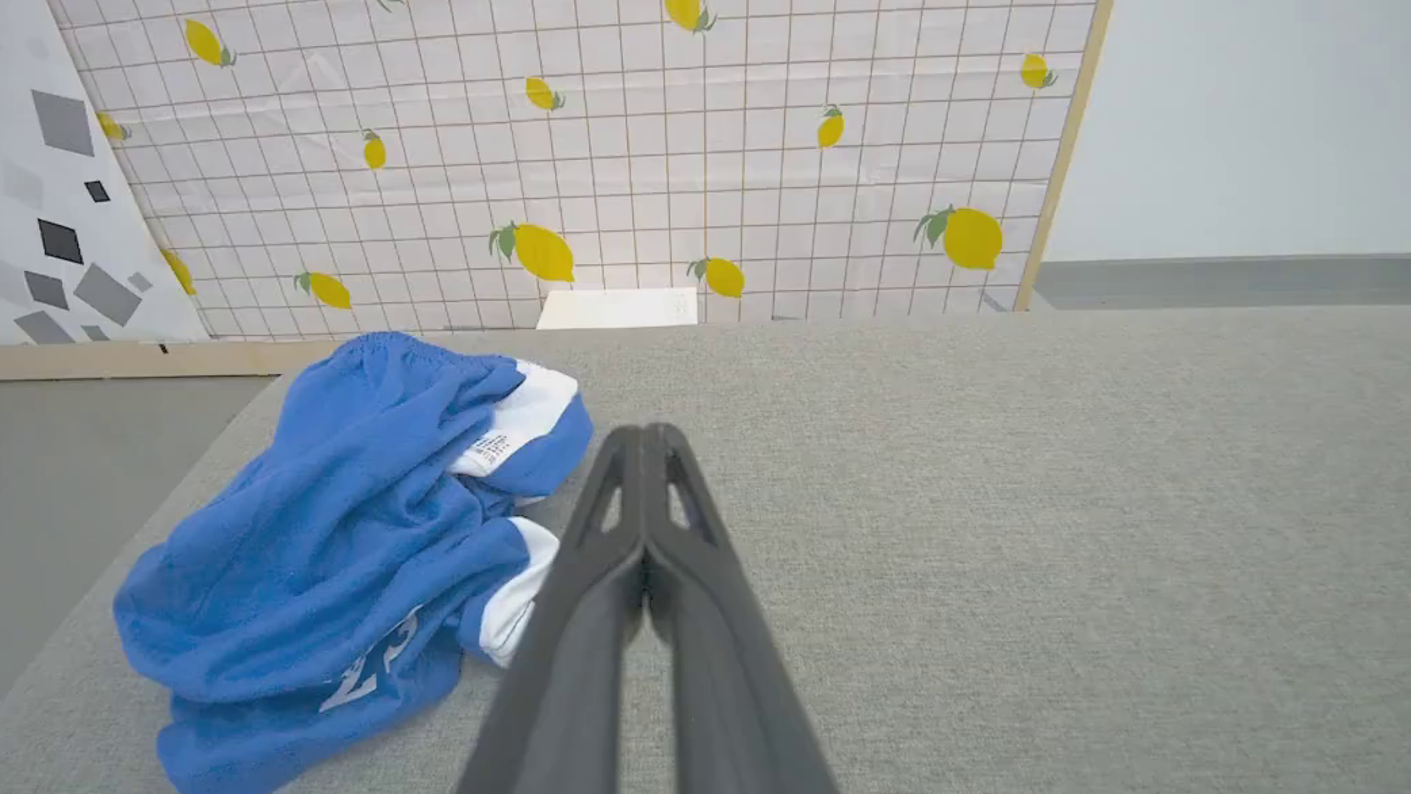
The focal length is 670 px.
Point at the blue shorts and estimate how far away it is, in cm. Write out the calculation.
Pixel: (337, 544)
Opposite edges: (130, 664), (588, 417)
Apparent span = √((588 - 130)² + (664 - 417)²) = 520 px
True span ≈ 19.1 cm
Depth = focal length · true span / apparent span = 670 · 19.1 / 520 = 24.6 cm
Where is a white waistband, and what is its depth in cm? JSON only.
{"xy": [536, 405], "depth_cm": 30.6}
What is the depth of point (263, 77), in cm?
82.4
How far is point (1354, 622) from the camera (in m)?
0.227
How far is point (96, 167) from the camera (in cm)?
90.2
